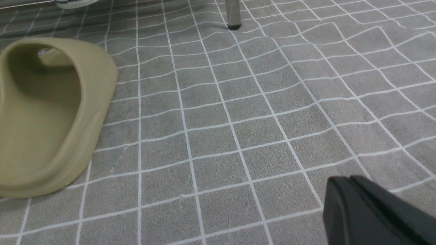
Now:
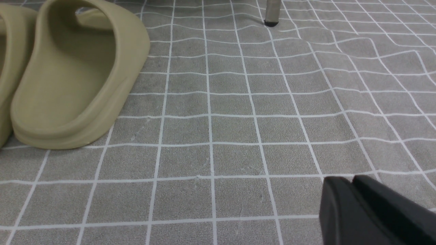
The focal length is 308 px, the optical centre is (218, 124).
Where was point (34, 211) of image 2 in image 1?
out of view
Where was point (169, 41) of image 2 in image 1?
[137, 64]
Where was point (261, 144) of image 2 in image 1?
[241, 150]
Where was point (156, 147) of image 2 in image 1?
[136, 175]
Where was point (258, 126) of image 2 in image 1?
[235, 133]
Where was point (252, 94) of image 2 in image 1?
[225, 102]
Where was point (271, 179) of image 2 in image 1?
[254, 184]
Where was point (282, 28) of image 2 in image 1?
[246, 29]
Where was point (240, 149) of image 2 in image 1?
[221, 159]
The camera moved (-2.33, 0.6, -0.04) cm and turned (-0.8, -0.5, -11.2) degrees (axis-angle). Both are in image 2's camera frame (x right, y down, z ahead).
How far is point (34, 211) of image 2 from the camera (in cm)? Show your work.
Match in image 1: out of view, so can't triangulate
Depth ≈ 24.6 cm
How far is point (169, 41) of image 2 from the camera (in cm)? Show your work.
Match in image 1: (137, 64)
Lens distortion: small
Corrected for the turn = (137, 64) rotated by (0.8, 0.5, 11.2) degrees = (153, 45)
Disparity in x = 153 - 169 = -16 px
Pixels from centre = 153 - 218 = -65 px
Depth = (focal length × move right - pixels from centre × move ahead) / disparity = (308 × (-2.33) - (-65) × (-0.04)) / (-16) = (-717.64 - 2.6) / (-16) = -720.24 / (-16) = 45.0 cm
